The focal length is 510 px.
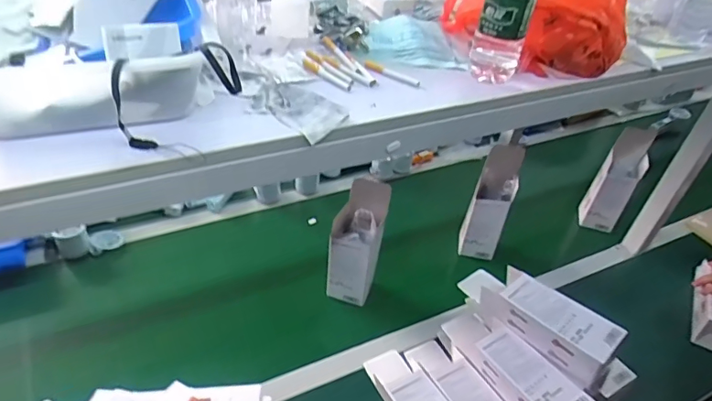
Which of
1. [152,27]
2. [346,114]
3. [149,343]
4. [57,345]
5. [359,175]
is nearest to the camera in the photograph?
[152,27]

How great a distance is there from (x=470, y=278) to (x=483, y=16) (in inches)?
16.52

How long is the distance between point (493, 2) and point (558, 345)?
0.466 meters

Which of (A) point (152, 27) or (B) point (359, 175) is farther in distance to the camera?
(B) point (359, 175)

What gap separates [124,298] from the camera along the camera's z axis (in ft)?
3.360

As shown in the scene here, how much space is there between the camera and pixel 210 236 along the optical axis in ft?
3.634

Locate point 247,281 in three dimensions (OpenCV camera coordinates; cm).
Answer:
(-24.4, 18.2, 115.5)

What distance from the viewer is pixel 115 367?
101.2cm

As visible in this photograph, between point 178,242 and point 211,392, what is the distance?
0.420 meters

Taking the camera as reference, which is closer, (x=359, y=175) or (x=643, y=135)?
(x=643, y=135)

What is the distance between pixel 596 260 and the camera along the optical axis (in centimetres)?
120.2

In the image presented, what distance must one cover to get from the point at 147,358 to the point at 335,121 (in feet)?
2.484

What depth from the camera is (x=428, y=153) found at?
1265 mm

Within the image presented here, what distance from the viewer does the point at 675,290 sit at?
1.037m

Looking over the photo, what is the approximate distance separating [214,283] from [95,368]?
0.902 feet

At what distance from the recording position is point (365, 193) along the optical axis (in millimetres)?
867

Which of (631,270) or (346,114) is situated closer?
(346,114)

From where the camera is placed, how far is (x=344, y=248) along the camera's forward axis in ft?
2.897

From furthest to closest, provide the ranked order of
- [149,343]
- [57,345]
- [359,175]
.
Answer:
[359,175] > [149,343] > [57,345]

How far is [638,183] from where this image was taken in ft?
3.330

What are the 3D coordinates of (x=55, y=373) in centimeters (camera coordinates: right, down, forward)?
(-54.7, 31.4, 93.6)

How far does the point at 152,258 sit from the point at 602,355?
2.732 ft

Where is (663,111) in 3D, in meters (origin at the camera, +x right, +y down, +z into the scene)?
(0.752, -0.219, 1.260)
